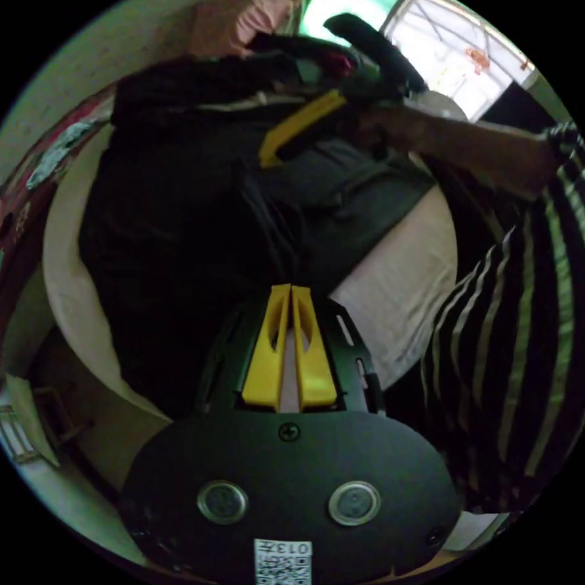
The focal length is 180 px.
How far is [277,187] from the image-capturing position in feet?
0.877

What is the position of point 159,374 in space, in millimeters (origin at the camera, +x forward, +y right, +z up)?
(174, -159, -99)

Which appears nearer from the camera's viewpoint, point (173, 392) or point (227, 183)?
point (173, 392)

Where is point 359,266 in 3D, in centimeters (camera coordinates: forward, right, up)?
(27.7, 10.5, 4.1)

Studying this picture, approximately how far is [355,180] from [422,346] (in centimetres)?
34.7

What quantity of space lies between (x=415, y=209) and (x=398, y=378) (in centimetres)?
38.7

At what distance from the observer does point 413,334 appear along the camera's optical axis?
0.277m

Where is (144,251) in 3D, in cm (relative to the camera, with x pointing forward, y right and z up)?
(20.1, -20.3, 5.6)

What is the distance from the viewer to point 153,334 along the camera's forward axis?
0.182 meters

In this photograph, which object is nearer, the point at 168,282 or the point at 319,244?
the point at 168,282

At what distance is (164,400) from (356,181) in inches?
18.83

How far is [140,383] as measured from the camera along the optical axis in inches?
6.42

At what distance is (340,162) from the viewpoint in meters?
0.337

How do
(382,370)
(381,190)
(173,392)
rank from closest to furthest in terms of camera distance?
(173,392), (382,370), (381,190)

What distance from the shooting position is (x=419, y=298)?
300 millimetres

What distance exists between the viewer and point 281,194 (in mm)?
262

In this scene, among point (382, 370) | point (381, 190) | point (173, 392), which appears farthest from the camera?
point (381, 190)

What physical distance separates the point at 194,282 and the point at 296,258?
133 millimetres

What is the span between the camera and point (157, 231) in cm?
21.1

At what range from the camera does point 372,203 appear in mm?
319

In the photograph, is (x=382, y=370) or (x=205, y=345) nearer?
(x=205, y=345)

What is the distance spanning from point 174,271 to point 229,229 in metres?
0.091

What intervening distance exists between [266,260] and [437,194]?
62.0 centimetres
